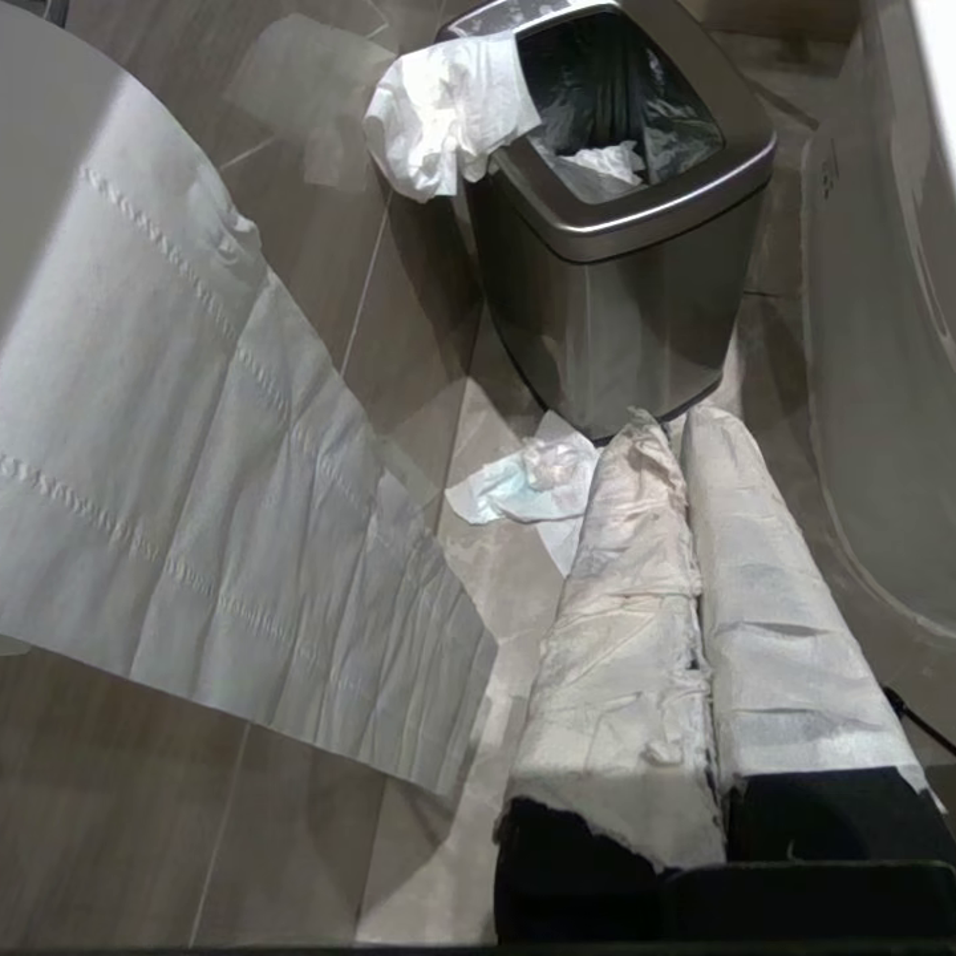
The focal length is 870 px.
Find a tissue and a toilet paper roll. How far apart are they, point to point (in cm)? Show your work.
Tissue: pixel (449, 104), depth ≈ 58.0 cm
Toilet paper roll: pixel (65, 469), depth ≈ 15.5 cm
Gap in the image plane ≈ 25.5 cm
Depth gap = 58.0 − 15.5 = 42.5 cm
Total distance = √(gap in the image plane² + depth gap²) = √(25.5² + 42.5²) = 49.6 cm
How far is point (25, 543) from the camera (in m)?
0.148
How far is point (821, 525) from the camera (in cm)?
81.2
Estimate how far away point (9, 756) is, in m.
0.272
